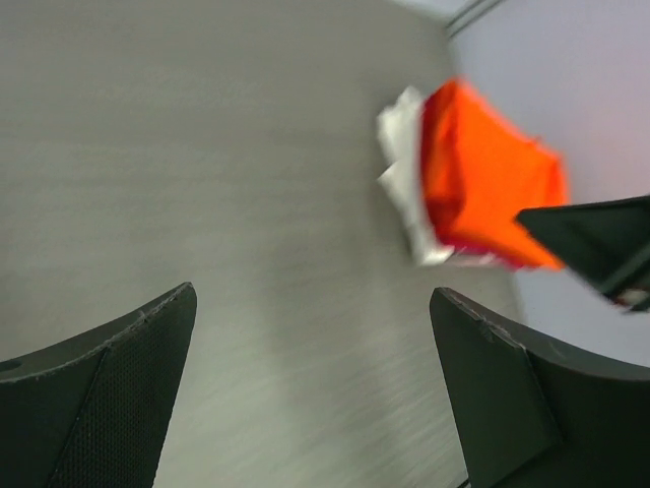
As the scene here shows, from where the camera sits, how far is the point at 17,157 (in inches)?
11.03

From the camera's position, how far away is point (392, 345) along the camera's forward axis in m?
0.460

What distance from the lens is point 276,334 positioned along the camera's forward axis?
375mm

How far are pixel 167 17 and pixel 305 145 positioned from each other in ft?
0.590

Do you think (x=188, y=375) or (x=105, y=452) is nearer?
(x=105, y=452)

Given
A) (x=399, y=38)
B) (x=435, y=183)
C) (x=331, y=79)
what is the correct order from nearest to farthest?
(x=435, y=183) → (x=331, y=79) → (x=399, y=38)

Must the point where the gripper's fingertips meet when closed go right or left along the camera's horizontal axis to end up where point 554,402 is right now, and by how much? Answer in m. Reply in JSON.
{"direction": "right", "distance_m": 0.046}

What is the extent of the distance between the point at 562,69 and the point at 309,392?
63.5 centimetres

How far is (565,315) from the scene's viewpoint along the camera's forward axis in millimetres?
660

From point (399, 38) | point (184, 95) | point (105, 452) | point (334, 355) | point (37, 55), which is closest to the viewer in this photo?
point (105, 452)

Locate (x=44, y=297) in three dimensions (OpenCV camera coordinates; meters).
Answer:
(-0.195, 0.035, 0.272)

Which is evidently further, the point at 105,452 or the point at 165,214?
the point at 165,214

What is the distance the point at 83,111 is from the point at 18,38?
0.212ft

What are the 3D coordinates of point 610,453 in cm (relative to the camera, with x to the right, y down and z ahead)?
(4.5, 3.3, 6.2)

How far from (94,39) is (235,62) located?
0.425 feet

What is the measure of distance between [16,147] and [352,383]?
35.4 cm

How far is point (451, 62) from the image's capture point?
2.262 feet

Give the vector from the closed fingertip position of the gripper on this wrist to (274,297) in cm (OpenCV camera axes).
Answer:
(-4.6, 3.1, 23.2)

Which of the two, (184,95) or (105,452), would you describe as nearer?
(105,452)

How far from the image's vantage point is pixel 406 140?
0.523 meters

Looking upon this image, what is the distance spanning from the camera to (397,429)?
0.438m

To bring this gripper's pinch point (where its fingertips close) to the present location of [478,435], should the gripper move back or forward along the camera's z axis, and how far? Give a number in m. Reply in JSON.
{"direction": "back", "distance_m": 0.042}

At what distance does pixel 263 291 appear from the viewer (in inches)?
14.81

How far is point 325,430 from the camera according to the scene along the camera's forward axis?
38.3 cm

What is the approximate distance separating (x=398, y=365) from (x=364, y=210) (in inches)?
7.27

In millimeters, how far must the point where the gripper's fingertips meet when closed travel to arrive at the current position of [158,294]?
215

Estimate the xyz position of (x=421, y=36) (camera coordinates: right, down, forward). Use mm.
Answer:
(158, -345, 649)
